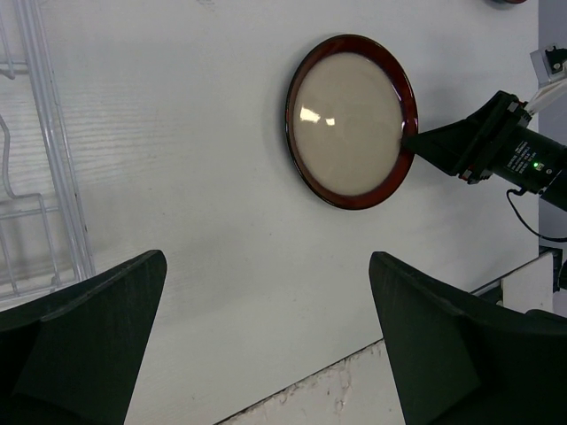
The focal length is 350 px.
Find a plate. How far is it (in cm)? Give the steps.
Location: (351, 110)
Edge pixels: (351, 34), (351, 209)
Span in pixels = 209 − 34 = 175 px
Physical span ≈ 20.0 cm
Depth = focal length × physical span ÷ span in pixels = 350 × 20.0 ÷ 175 = 40.0 cm
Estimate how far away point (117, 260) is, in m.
0.316
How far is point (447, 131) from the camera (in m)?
0.401
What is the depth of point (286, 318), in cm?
41.1
